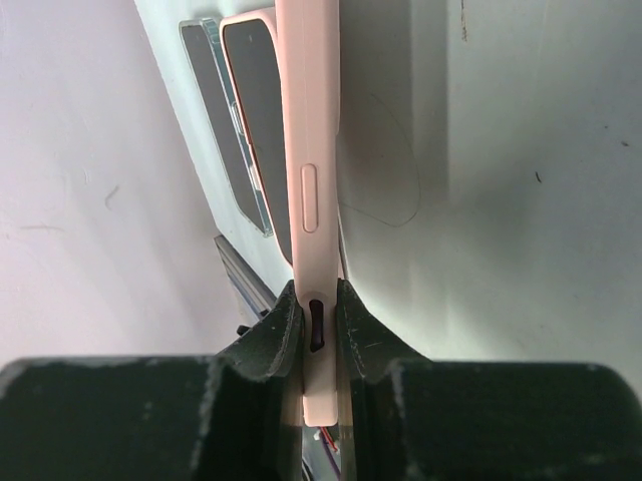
Query: Check: the surface at (478, 173) nearer than 20 centimeters to camera? Reply YES or NO.
Result: YES
Query: Find the distance between the surface at (158, 117) and the surface at (435, 137). [centimeters] Just the number.
Result: 51.7
Query: Let me know the depth of the surface at (586, 229). [centimeters] Just the number.
Result: 8.6
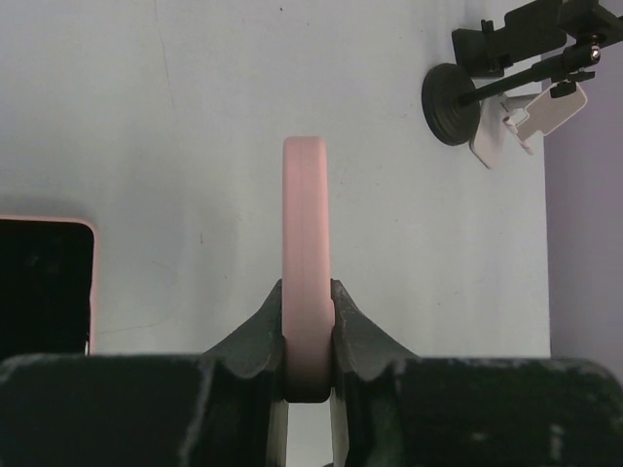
Query: Check: the surface at (216, 123) nearer than 20 centimeters to camera? Reply YES or NO.
Result: NO
Query: Find the distance between the surface at (273, 228) and the surface at (37, 314). [centimeters] Just the number.
Result: 19.8
Query: Let me know the depth of the surface at (99, 101). [centimeters] Just the number.
Result: 29.0
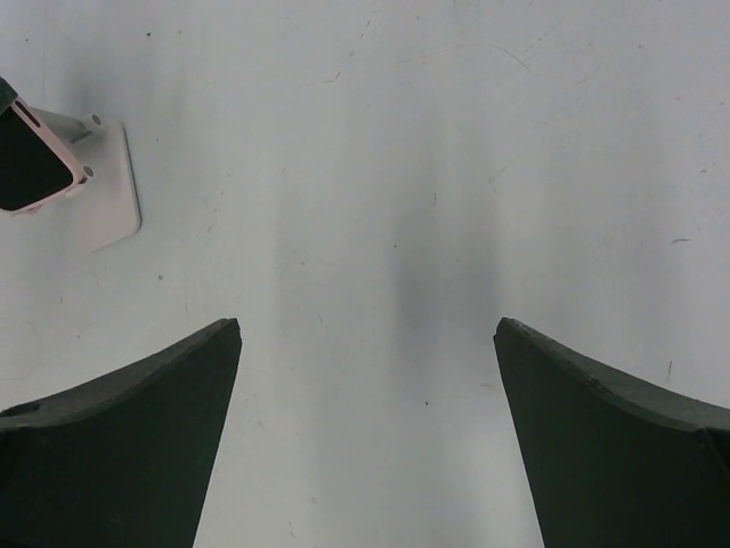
Query: Check: the surface at (114, 449) nearer than 14 centimeters to camera? Reply YES or NO.
Result: YES
Query: Find the distance between the surface at (477, 497) and the surface at (400, 241). [centimeters] Just the number.
Result: 17.2
Query: Let me know the depth of the surface at (477, 497). [centimeters] Just the number.
Result: 27.8
